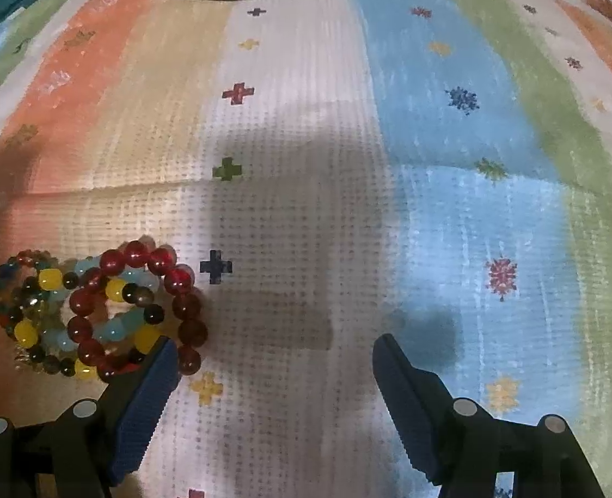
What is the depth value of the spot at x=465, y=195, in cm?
That's 16.0 centimetres.
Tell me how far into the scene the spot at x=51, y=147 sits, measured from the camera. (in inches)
That's 7.2 inches.
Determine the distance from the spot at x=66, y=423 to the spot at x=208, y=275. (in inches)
Looks like 3.9 inches.
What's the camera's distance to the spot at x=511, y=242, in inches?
Maybe 6.0 inches.
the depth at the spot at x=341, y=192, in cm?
Estimated at 16.0 centimetres.
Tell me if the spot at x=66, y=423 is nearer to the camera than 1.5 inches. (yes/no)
no
